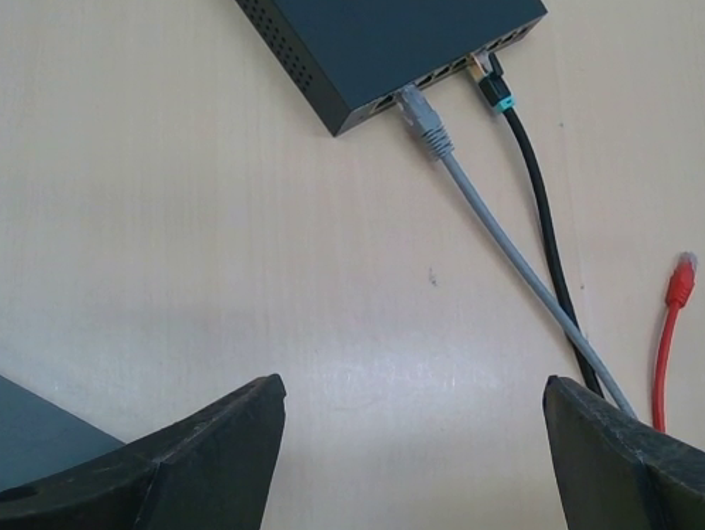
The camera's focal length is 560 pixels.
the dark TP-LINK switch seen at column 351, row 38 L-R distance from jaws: Left 3.2 cm
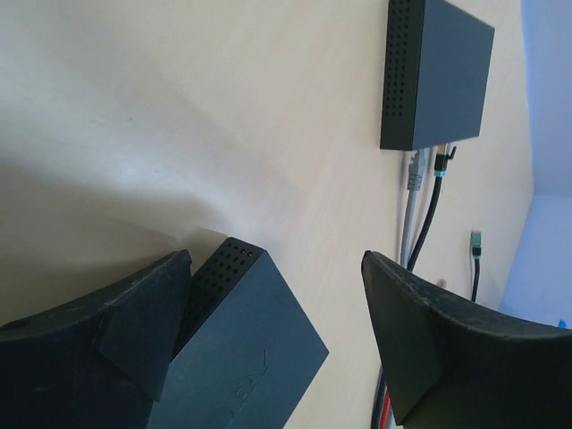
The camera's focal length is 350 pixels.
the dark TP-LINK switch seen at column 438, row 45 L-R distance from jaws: Right 11.1 cm
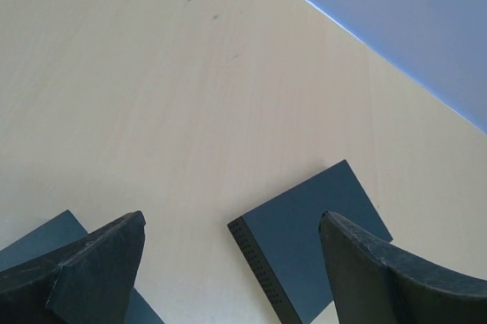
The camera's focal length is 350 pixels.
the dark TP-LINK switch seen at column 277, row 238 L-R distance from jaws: Right 3.1 cm
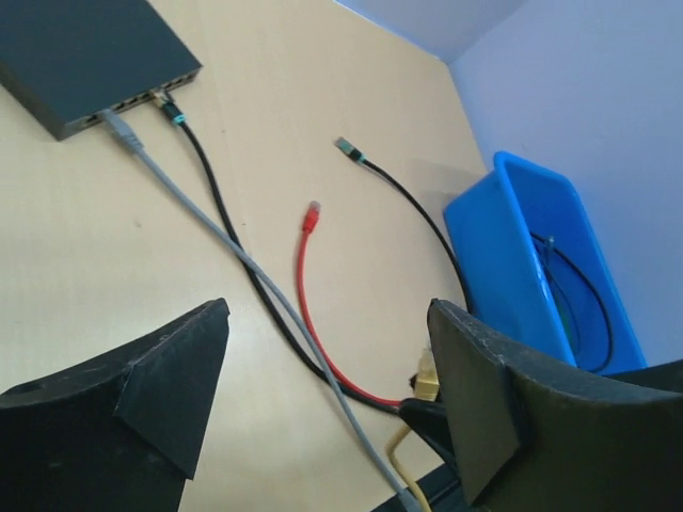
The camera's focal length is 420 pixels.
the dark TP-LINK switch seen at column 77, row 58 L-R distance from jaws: Left 20.3 cm
